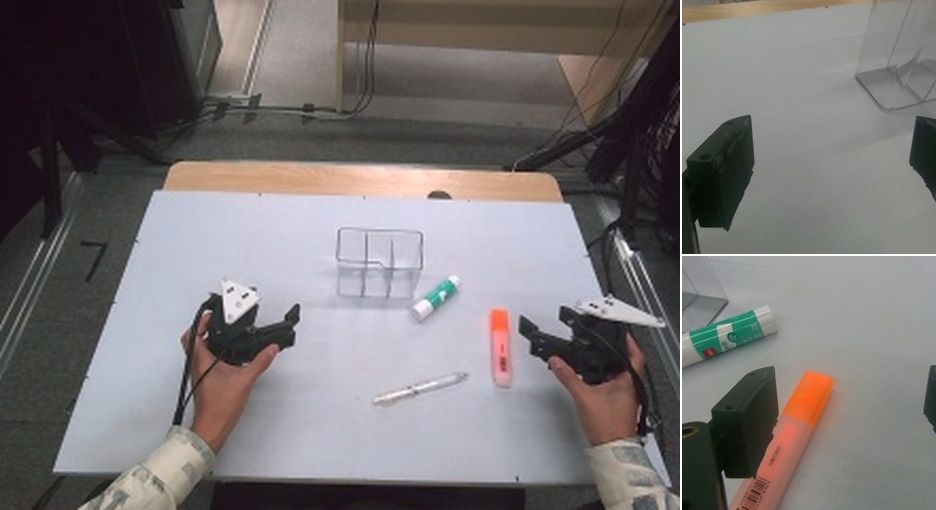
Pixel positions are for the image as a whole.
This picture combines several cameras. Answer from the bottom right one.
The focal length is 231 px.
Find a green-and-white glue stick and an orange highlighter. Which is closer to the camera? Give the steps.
Green-and-white glue stick: at (717, 335), depth: about 19.3 cm
Orange highlighter: at (788, 435), depth: about 14.7 cm
Comparison: 14.7 < 19.3
Answer: orange highlighter
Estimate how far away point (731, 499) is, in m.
0.142
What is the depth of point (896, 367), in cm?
19.2
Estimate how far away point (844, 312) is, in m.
0.234
